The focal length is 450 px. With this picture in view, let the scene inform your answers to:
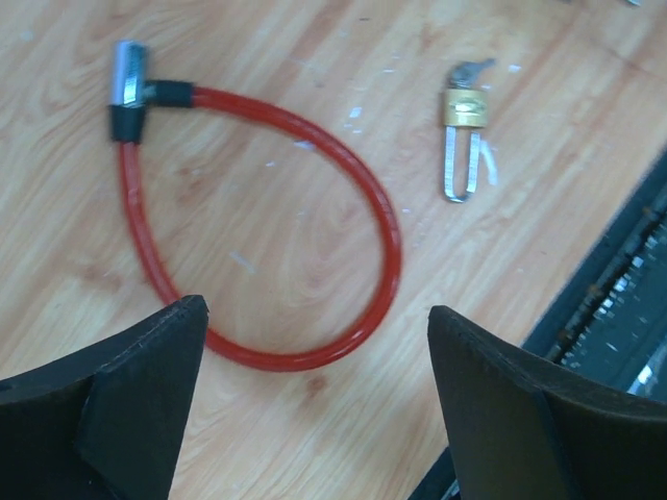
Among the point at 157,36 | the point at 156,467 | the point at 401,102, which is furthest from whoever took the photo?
the point at 401,102

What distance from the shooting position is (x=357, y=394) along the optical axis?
1.098 feet

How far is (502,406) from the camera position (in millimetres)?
87

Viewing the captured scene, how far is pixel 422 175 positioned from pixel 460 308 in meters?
0.10

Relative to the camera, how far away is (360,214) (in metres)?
0.33

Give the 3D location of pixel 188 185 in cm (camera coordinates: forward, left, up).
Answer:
(30.2, 9.9, 4.4)

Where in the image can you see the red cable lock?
(386,240)

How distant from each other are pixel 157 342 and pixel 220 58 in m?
0.25

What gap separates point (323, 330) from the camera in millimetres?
327

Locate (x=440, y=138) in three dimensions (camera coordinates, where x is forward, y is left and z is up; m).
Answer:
(0.332, -0.077, 0.082)

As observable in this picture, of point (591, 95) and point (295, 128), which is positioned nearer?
point (295, 128)

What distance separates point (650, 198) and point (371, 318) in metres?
0.25

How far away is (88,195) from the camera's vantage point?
29.1cm

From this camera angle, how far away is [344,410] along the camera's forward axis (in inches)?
13.14

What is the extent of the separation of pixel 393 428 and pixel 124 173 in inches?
10.41

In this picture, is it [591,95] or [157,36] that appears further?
[591,95]

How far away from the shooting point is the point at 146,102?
281 millimetres

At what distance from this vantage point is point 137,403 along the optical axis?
3.70 inches
